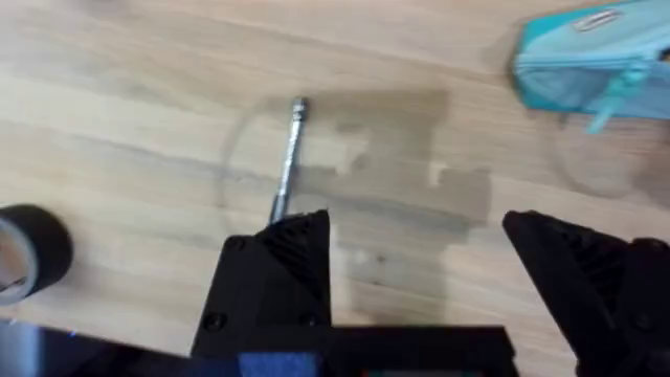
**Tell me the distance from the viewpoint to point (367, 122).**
Roughly 371 mm

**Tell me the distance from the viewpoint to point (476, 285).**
Roughly 390 mm

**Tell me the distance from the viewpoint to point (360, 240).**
Roughly 389 mm

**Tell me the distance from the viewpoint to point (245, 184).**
Roughly 387 mm

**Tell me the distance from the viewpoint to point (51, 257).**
Roughly 382 mm

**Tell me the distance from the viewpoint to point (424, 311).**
Roughly 398 mm

